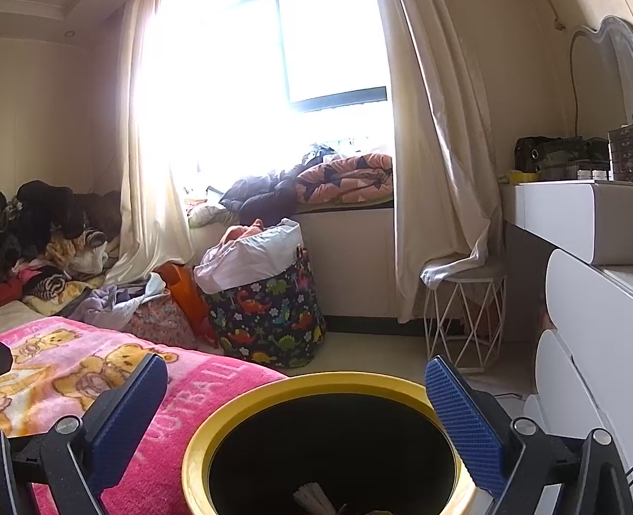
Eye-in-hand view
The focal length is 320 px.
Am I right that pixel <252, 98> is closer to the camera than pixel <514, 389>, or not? No
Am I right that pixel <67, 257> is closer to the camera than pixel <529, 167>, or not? No
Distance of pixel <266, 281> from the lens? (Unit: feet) 4.2ft
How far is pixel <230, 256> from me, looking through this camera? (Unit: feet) 4.1ft
